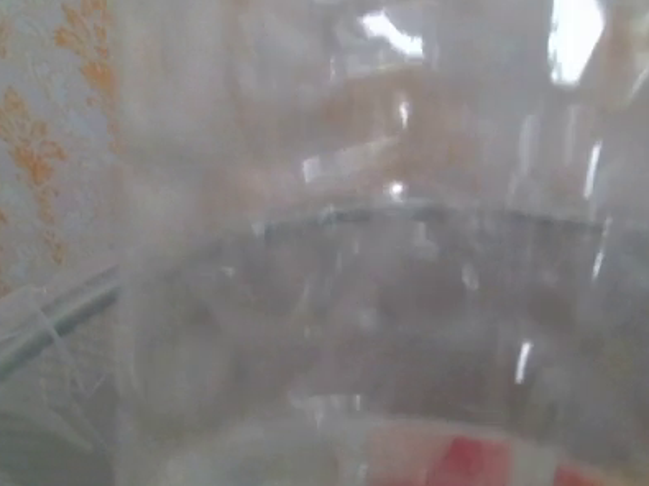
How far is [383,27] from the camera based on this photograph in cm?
20.9

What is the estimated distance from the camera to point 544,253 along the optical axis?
0.632ft

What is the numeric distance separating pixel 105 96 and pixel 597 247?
0.229m

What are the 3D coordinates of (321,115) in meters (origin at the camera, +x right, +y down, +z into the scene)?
(-0.001, -0.044, 0.228)

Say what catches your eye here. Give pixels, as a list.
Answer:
- clear bottle (429, 363)

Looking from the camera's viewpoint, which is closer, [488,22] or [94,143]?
[488,22]

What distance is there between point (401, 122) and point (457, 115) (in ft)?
0.063

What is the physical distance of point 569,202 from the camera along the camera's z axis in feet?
0.631

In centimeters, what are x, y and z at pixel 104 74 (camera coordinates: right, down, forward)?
(-9.7, -7.4, 30.5)

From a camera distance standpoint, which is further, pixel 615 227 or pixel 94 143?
pixel 94 143

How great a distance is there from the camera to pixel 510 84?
0.195 metres

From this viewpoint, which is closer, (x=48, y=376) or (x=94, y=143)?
(x=48, y=376)

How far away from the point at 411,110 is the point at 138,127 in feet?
0.453

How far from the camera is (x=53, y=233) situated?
0.393 m

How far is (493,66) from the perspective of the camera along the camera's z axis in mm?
196

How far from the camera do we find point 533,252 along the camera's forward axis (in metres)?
0.194

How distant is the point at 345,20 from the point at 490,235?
84mm

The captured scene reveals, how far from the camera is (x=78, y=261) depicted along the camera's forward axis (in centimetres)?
39.3
